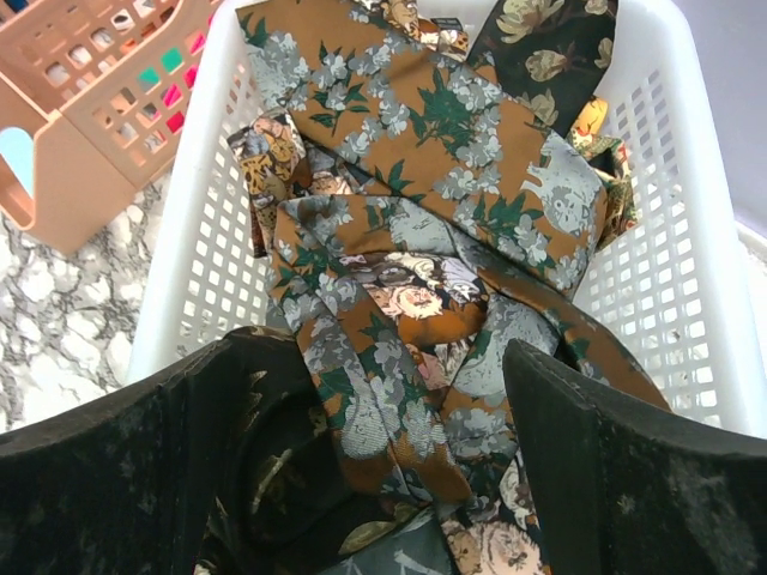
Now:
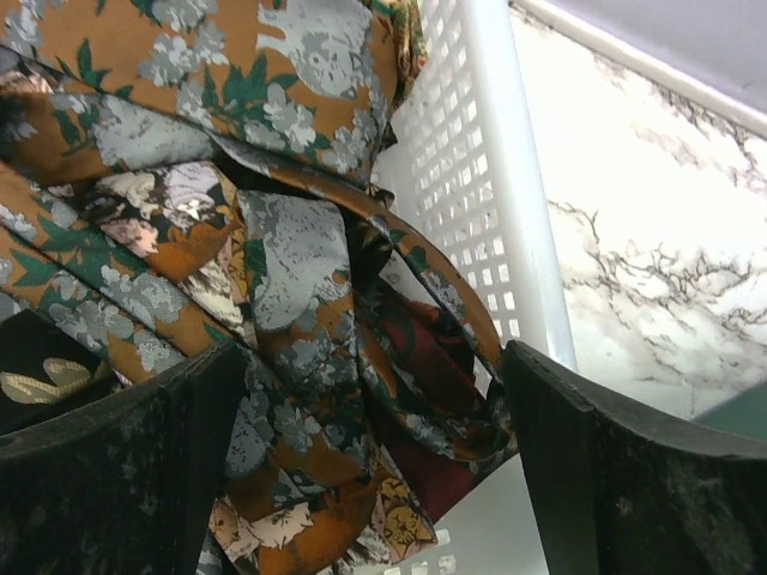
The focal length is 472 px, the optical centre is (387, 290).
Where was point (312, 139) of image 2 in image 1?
[543, 258]
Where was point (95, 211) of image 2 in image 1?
[391, 275]
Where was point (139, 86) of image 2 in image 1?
[430, 196]
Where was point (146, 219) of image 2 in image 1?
[432, 290]
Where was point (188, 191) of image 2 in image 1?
[459, 277]
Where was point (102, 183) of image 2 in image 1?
[390, 258]
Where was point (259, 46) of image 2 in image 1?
[523, 187]
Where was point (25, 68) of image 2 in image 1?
[335, 170]
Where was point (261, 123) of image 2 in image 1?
[511, 239]
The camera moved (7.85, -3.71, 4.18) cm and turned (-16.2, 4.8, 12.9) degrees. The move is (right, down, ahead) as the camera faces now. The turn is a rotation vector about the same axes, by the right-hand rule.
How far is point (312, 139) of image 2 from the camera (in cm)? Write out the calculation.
Same point in image 1: (543, 258)
Lens distortion: small
Corrected for the turn = (543, 258) rotated by (16.2, -4.8, -12.9) degrees = (483, 89)
Disparity in x = 483 - 312 = 171 px
Pixels from centre = 483 - 387 = 96 px
Depth = (focal length * move right - pixels from centre * move ahead) / disparity = (472 * 7.85 - 96 * 4.18) / 171 = (3705.2 - 401.28) / 171 = 3303.92 / 171 = 19.3 cm
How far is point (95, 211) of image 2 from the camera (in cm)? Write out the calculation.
Same point in image 1: (391, 275)
Lens distortion: small
Corrected for the turn = (391, 275) rotated by (16.2, -4.8, -12.9) degrees = (331, 141)
Disparity in x = 331 - 95 = 236 px
Pixels from centre = 331 - 387 = -56 px
Depth = (focal length * move right - pixels from centre * move ahead) / disparity = (472 * 7.85 - (-56) * 4.18) / 236 = (3705.2 - (-234.08)) / 236 = 3939.28 / 236 = 16.7 cm
